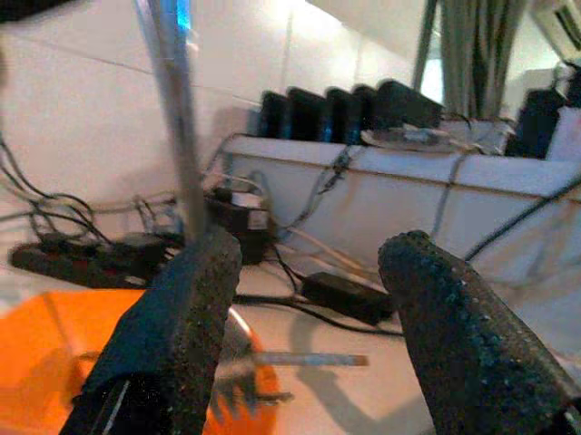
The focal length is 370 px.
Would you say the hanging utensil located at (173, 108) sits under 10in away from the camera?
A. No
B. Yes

B.

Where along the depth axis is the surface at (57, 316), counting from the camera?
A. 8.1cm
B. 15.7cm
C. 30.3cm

C.

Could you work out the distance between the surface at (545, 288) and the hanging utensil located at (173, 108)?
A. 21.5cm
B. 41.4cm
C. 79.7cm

B.

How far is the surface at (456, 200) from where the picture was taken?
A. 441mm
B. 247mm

A.

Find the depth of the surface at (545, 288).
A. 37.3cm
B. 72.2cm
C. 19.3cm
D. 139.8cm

A.

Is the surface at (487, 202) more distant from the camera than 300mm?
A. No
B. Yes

B.

